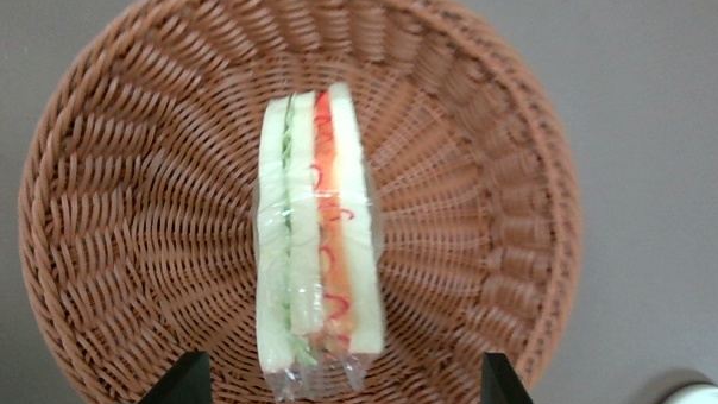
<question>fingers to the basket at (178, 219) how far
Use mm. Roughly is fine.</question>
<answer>167mm</answer>
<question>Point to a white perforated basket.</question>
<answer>Not in the image</answer>
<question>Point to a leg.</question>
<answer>Not found</answer>
